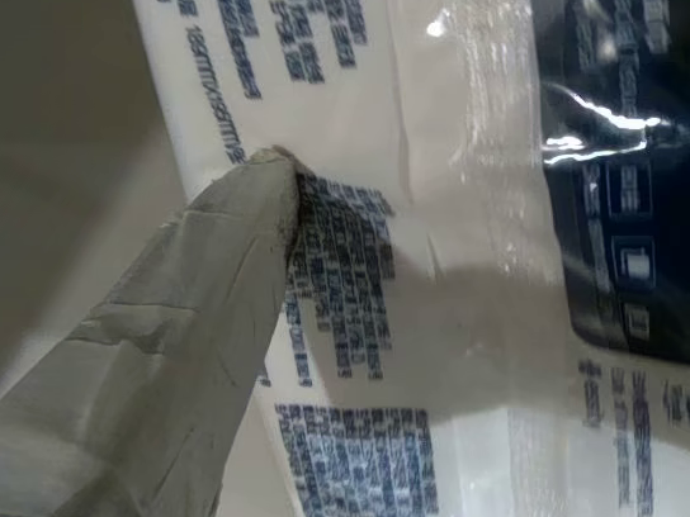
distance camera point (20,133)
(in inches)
6.8
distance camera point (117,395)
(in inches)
3.6
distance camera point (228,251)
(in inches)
4.5
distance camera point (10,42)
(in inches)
6.4
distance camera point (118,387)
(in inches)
3.7
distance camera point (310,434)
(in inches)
5.9
